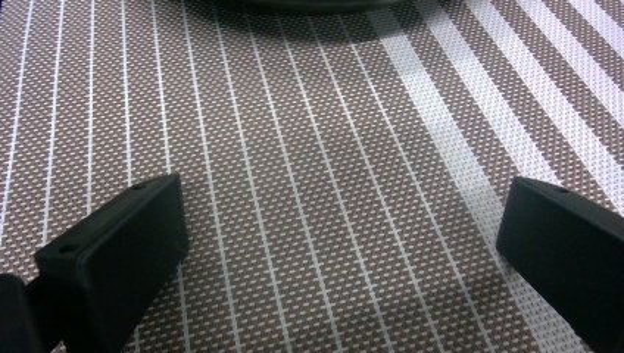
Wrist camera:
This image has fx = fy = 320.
Out of the point at column 351, row 15 and the point at column 537, row 227, the one further from the camera is the point at column 351, row 15.
Of the point at column 493, row 30 and the point at column 601, row 290, the more distant from the viewpoint is the point at column 493, row 30.
The 3D distance between the point at column 601, row 290 and the point at column 443, row 272 comes to 4 cm.
In camera coordinates, the point at column 443, row 272 has a depth of 9 cm.
The point at column 411, row 162 appears at a camera distance of 11 cm.
The point at column 411, row 162 and the point at column 537, row 227 are 4 cm apart.
The photo places the point at column 180, row 306 at a depth of 9 cm.
